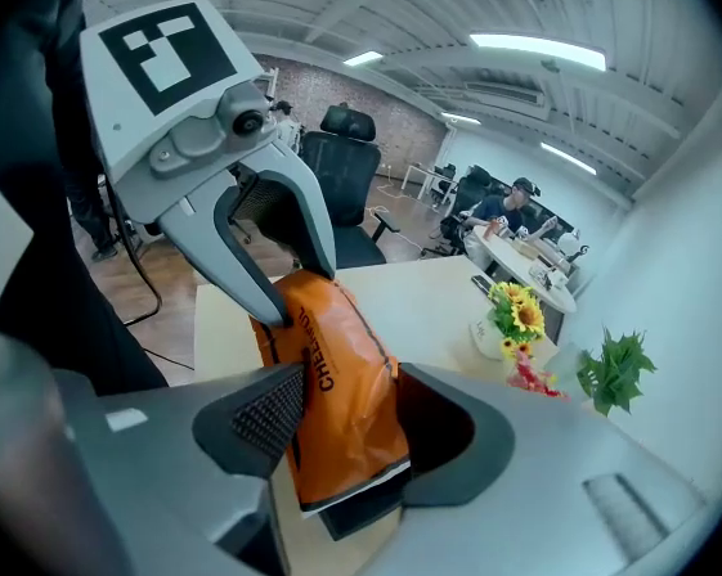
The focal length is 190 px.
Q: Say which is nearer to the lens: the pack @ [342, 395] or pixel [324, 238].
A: the pack @ [342, 395]
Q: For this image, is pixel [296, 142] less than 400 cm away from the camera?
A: yes
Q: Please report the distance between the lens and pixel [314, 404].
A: ~10 cm
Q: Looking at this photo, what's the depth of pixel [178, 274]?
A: ~117 cm
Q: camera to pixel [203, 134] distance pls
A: ~6 cm
